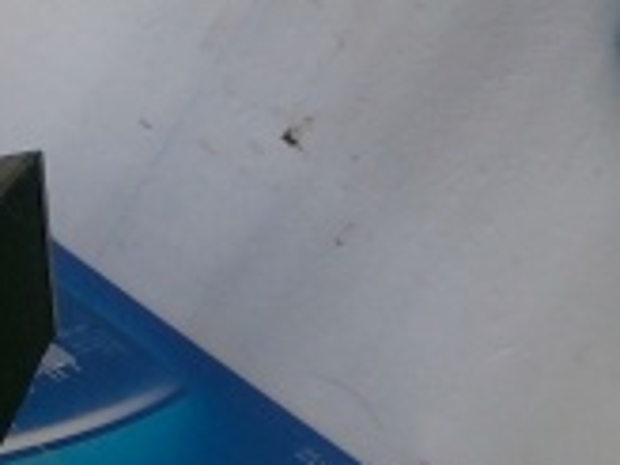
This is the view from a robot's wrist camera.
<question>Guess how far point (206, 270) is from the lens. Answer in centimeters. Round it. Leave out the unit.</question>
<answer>31</answer>
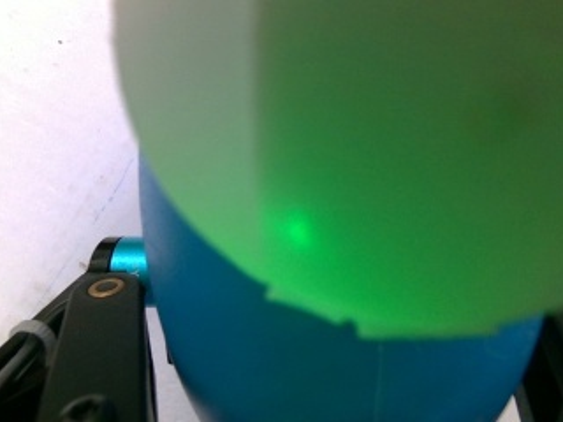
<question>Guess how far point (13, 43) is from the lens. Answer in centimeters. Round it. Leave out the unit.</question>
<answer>22</answer>
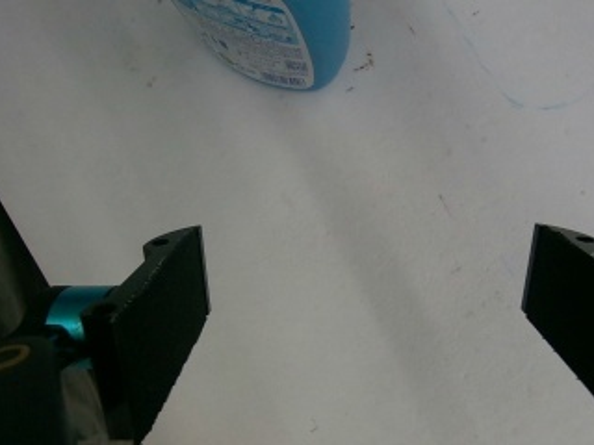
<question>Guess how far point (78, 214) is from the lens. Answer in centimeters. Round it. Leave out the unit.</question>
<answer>26</answer>
